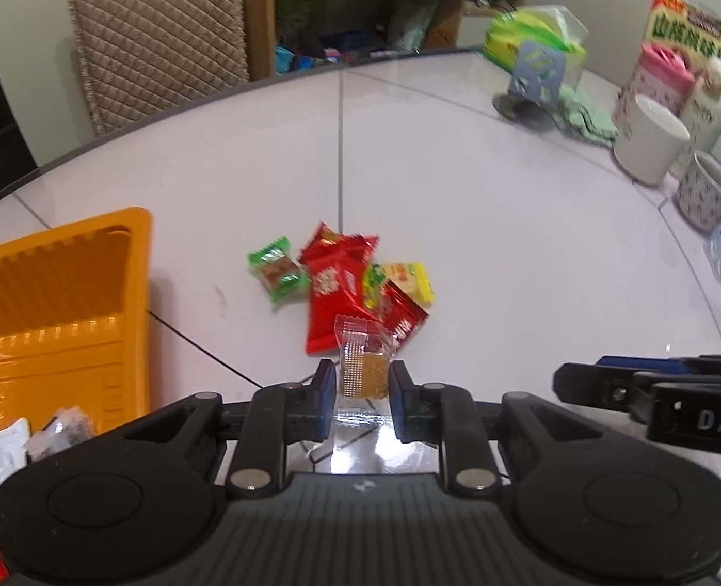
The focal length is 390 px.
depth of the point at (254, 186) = 0.304 meters.
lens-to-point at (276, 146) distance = 0.336 meters.
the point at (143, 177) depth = 0.306 meters.
